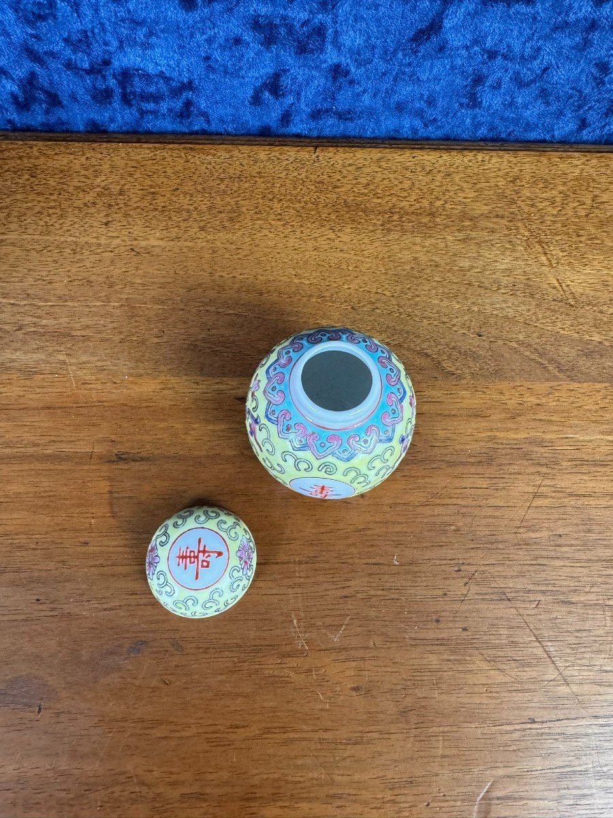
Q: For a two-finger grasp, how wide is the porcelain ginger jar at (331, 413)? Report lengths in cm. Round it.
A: roughly 9 centimetres
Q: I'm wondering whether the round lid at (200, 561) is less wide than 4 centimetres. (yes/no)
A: no
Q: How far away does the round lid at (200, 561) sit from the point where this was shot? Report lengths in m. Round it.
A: roughly 0.50 metres
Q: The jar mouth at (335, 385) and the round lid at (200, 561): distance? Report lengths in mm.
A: roughly 127 millimetres
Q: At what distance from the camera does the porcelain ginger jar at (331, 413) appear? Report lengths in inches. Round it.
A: roughly 18 inches
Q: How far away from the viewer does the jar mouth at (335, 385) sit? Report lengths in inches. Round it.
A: roughly 18 inches
